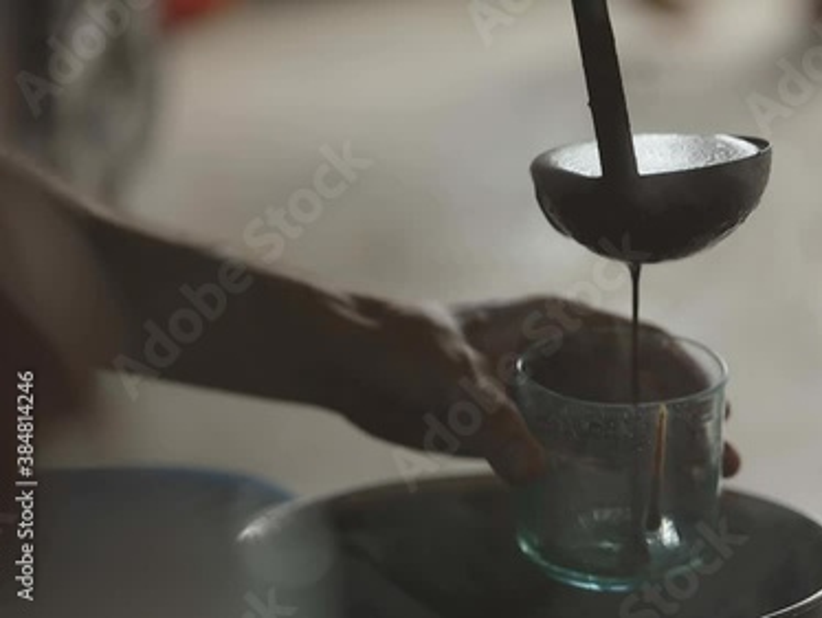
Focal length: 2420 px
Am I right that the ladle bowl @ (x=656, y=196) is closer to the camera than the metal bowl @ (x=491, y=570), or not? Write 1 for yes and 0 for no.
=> 1
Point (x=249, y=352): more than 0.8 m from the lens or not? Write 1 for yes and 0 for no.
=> 1
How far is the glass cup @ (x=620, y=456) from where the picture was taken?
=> 96.3 cm.
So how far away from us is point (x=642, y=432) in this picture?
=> 95.6 cm.
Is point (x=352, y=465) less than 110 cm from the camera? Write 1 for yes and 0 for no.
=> 0
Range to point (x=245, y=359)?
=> 112.6 cm.
